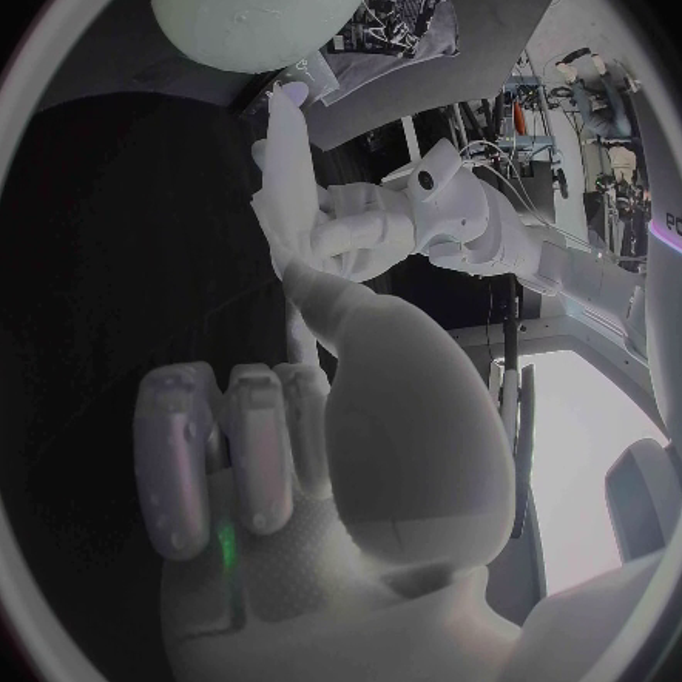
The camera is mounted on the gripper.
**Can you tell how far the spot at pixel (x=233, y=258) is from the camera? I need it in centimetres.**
65.6 cm.

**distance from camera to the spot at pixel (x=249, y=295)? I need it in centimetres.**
72.9 cm.

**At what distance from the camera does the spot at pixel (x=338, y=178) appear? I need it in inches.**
61.0 in.

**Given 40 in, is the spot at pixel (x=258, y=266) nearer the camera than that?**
Yep.

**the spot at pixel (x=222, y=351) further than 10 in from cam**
Yep.

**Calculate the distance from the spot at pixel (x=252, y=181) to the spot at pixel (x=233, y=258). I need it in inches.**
11.9 in.

